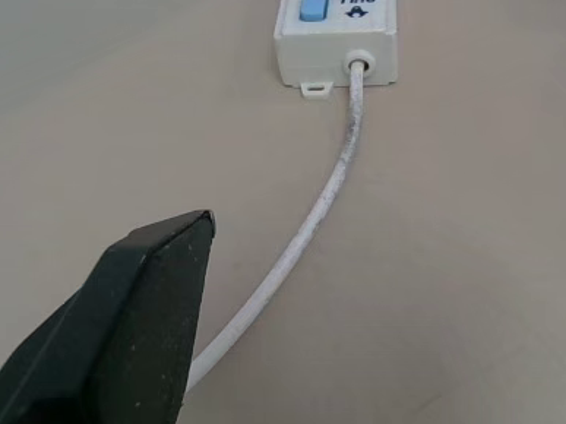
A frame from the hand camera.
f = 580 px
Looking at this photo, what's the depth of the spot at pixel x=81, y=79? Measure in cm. That's 28.6 cm.
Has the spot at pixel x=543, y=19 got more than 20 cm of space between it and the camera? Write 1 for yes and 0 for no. 1
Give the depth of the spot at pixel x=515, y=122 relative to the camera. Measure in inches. 9.3 in from the camera.
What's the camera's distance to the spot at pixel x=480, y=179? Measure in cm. 22.1 cm.
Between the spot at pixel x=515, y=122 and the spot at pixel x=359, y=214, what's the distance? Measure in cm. Approximately 8.1 cm.
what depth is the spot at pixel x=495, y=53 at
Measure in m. It's 0.261 m away.
